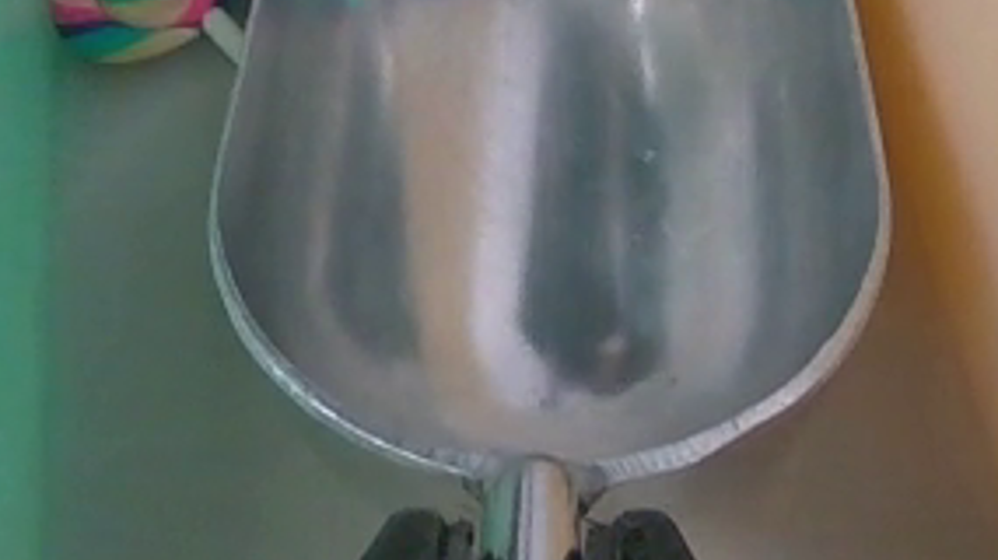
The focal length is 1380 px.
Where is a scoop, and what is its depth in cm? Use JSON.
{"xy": [555, 92], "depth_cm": 14.0}
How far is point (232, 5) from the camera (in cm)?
16.8
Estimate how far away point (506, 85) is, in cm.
14.0
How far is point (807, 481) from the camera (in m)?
0.14
